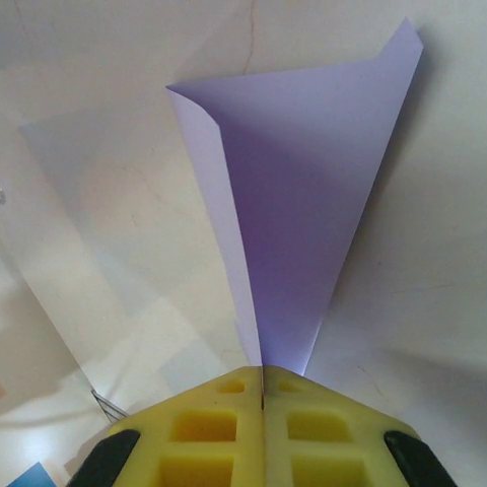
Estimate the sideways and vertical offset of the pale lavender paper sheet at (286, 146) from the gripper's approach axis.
right: 6 mm; up: 49 mm
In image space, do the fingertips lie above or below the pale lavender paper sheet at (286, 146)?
below
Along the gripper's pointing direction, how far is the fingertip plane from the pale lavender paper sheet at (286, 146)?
about 32 mm
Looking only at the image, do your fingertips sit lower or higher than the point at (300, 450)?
higher
